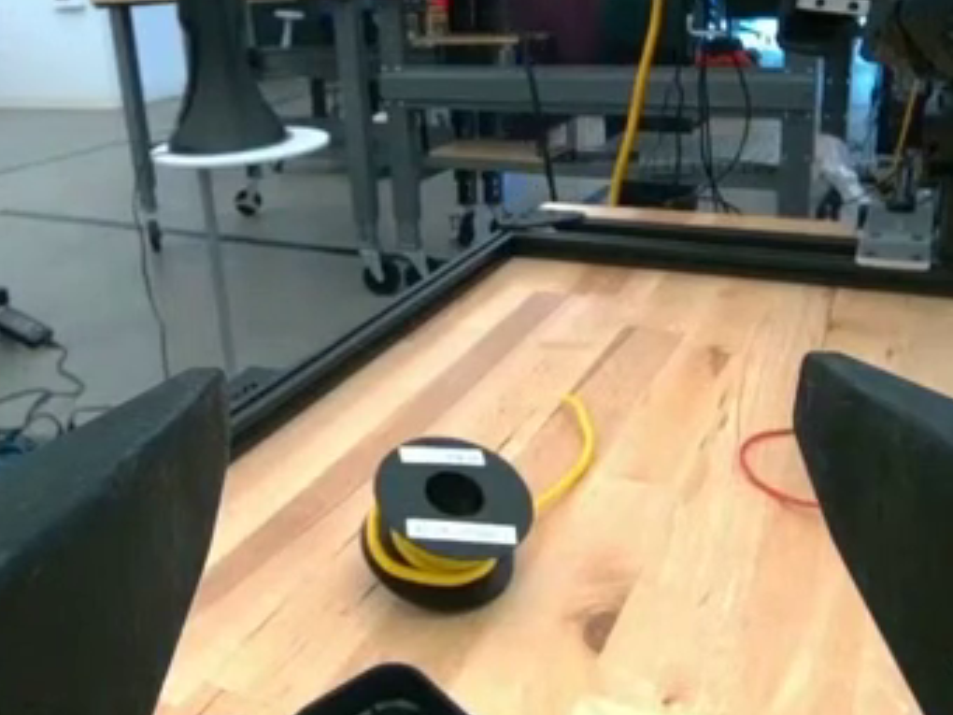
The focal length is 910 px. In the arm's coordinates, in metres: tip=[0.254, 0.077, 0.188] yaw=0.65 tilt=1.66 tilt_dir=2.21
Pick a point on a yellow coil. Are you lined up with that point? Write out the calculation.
Yellow coil: pixel (449, 522)
Where the gripper would land if lowered vertically: below the image
Offset right in the image ~ -0.012 m
Offset up in the image ~ 0.226 m
Image right, in the arm's axes = (cos(yaw), sin(yaw)) = (cos(0.65), sin(0.65)) = (0.796, 0.605)
Image up, in the arm's axes = (-sin(yaw), cos(yaw)) = (-0.605, 0.796)
Move = offset right * image right + offset up * image up = -0.012 * (0.796, 0.605) + 0.226 * (-0.605, 0.796) = (-0.146, 0.173) m
New position = tip + move = (0.254, 0.077) + (-0.146, 0.173) = (0.108, 0.250) m
Length of the move = sqrt((-0.146)**2 + 0.173**2) = 0.226 m
Lined up (within 0.02 m)? 0.226 >= 0.02, so no
